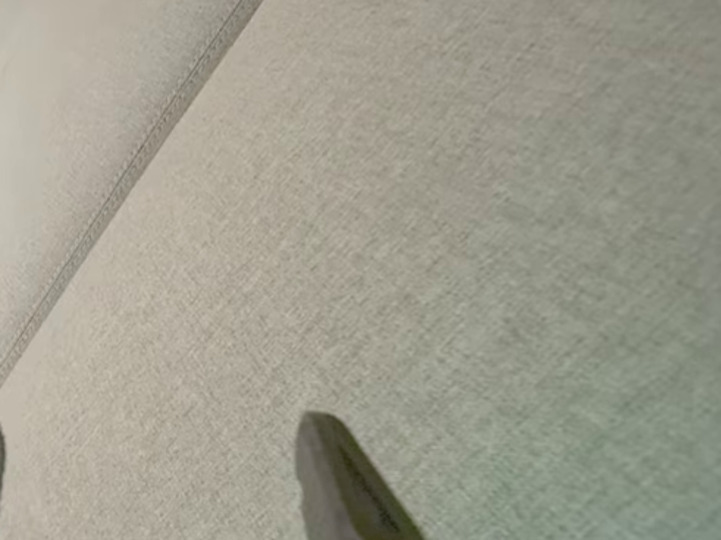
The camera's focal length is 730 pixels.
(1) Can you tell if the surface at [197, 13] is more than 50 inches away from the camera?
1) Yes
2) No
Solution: 2
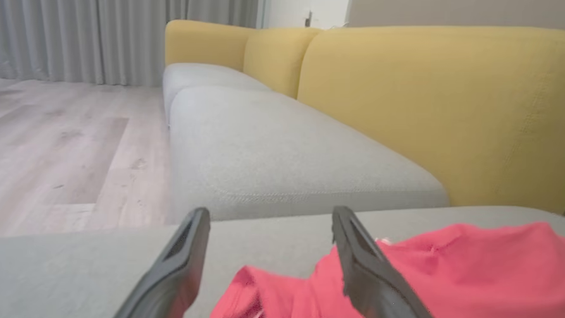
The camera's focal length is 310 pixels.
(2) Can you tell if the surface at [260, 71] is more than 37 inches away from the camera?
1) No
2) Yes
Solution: 2
